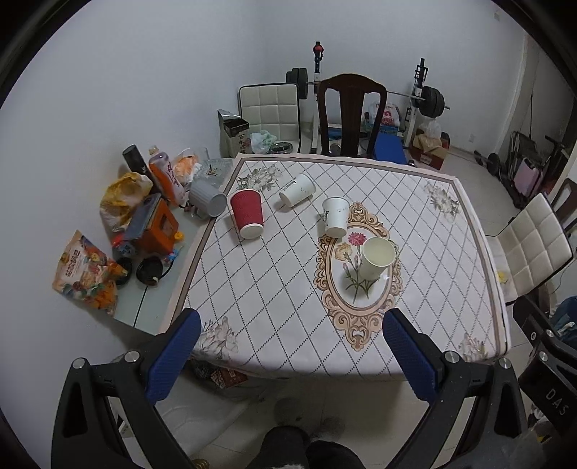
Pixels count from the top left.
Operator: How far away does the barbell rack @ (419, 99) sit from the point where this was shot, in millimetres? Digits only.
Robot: 1496
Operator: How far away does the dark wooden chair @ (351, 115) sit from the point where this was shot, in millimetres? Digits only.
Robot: 1124
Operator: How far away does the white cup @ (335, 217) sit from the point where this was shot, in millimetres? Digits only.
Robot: 525
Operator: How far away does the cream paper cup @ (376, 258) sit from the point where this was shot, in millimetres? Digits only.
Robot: 419
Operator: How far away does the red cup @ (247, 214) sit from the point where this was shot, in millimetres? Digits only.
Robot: 536
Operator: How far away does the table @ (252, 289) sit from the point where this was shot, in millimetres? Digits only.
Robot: 490
